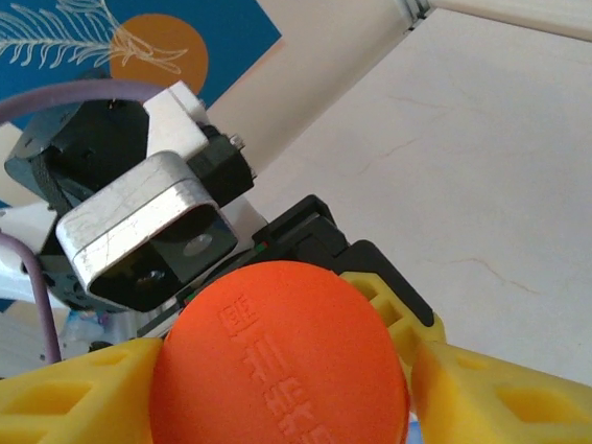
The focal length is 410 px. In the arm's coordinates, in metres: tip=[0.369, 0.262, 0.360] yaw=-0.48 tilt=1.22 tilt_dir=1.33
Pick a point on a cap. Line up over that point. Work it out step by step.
Cap: pixel (277, 369)
Where the gripper would land: (291, 358)
Gap right in the image ≈ 0.006 m, after correcting for the viewing angle (in raw pixels, the point is left of the landing spot)
Gap up in the image ≈ -0.007 m
Image right, in the arm's axes = (cos(yaw), sin(yaw)) = (cos(-0.48), sin(-0.48)) = (0.887, -0.462)
Image up, in the arm's axes = (-sin(yaw), cos(yaw)) = (0.462, 0.887)
Move = gap right × image right + gap up × image up = 0.006 × (0.887, -0.462) + (-0.007) × (0.462, 0.887) = (0.002, -0.009) m
New position = tip + move = (0.369, 0.262) + (0.002, -0.009) = (0.371, 0.253) m
Distance to move = √(0.002² + (-0.009)²) = 0.009 m
Already lined up (within 0.02 m)? 0.009 < 0.02, so yes
